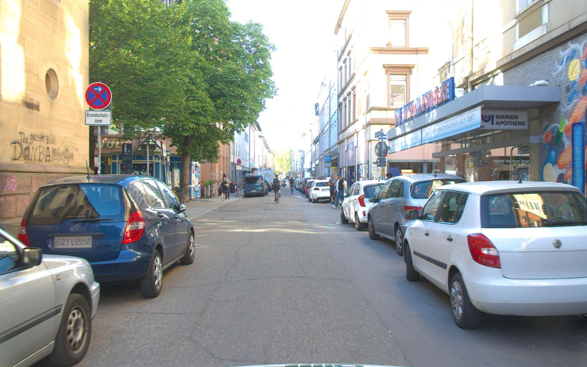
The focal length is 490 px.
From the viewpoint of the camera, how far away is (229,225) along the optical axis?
16653mm

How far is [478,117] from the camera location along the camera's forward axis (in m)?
10.9

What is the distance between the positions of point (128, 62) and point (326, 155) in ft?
174

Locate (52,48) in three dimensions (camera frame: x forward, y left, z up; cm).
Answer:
(1296, 644, 330)

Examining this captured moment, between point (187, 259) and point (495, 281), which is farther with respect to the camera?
point (187, 259)

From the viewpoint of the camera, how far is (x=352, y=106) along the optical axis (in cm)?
4167

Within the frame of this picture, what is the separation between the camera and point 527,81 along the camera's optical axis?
12.0 metres

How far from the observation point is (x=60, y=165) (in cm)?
1354

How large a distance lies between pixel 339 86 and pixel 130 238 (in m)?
46.2

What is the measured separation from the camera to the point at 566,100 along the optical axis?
33.9 feet

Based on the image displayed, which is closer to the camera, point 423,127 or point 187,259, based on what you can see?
point 187,259

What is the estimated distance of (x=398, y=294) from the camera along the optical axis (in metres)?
6.68

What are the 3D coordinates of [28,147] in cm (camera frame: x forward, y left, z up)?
(1178, 644, 75)

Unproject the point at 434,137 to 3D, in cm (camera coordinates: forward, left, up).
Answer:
(1410, -388, 118)

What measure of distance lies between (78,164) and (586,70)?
521 inches

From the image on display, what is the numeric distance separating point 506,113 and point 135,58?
37.1 feet

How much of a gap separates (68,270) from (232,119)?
26758mm

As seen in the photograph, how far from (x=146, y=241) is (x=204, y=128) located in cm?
2015

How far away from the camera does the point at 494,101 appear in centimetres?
1075

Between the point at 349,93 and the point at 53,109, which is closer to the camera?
the point at 53,109

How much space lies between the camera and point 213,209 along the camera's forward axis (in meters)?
25.5

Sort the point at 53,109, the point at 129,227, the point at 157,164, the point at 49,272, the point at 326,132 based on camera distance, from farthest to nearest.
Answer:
1. the point at 326,132
2. the point at 157,164
3. the point at 53,109
4. the point at 129,227
5. the point at 49,272

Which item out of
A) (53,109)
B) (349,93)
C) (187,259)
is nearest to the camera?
(187,259)
